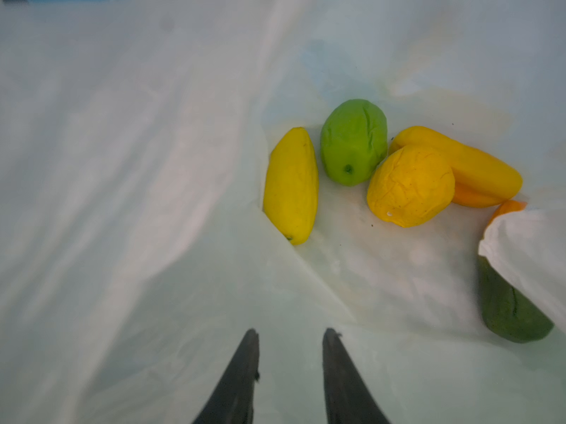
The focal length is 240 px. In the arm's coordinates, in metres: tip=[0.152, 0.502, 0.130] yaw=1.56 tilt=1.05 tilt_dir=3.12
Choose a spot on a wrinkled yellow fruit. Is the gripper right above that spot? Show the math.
Wrinkled yellow fruit: at (411, 189)
Where the gripper would land: (284, 356)
Gap right in the image: about 0.108 m
Gap up in the image: about 0.111 m
Image right, in the arm's axes = (cos(yaw), sin(yaw)) = (cos(1.56), sin(1.56)) = (0.011, 1.000)
Image up, in the arm's axes = (-sin(yaw), cos(yaw)) = (-1.000, 0.011)
Move = gap right * image right + gap up * image up = 0.108 * (0.011, 1.000) + 0.111 * (-1.000, 0.011) = (-0.110, 0.109) m
Target = tip + move = (0.152, 0.502) + (-0.110, 0.109) = (0.042, 0.611) m
Length of the move = sqrt((-0.110)^2 + 0.109^2) = 0.155 m
Lined up (within 0.02 m)? 0.155 >= 0.02, so no
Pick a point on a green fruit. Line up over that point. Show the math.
Green fruit: at (354, 127)
Where the gripper would land: (284, 356)
Gap right in the image: about 0.067 m
Gap up in the image: about 0.175 m
Image right, in the arm's axes = (cos(yaw), sin(yaw)) = (cos(1.56), sin(1.56)) = (0.011, 1.000)
Image up, in the arm's axes = (-sin(yaw), cos(yaw)) = (-1.000, 0.011)
Move = gap right * image right + gap up * image up = 0.067 * (0.011, 1.000) + 0.175 * (-1.000, 0.011) = (-0.174, 0.069) m
Target = tip + move = (0.152, 0.502) + (-0.174, 0.069) = (-0.022, 0.571) m
Length of the move = sqrt((-0.174)^2 + 0.069^2) = 0.187 m
Lined up to begin with (within 0.02 m)? 0.187 >= 0.02, so no
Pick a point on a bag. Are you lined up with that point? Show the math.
Bag: at (114, 113)
Where the gripper would land: (284, 356)
Gap right in the image: about -0.236 m
Gap up in the image: about 0.270 m
Image right, in the arm's axes = (cos(yaw), sin(yaw)) = (cos(1.56), sin(1.56)) = (0.011, 1.000)
Image up, in the arm's axes = (-sin(yaw), cos(yaw)) = (-1.000, 0.011)
Move = gap right * image right + gap up * image up = -0.236 * (0.011, 1.000) + 0.270 * (-1.000, 0.011) = (-0.273, -0.233) m
Target = tip + move = (0.152, 0.502) + (-0.273, -0.233) = (-0.121, 0.269) m
Length of the move = sqrt((-0.273)^2 + (-0.233)^2) = 0.359 m
Lined up (within 0.02 m)? 0.359 >= 0.02, so no
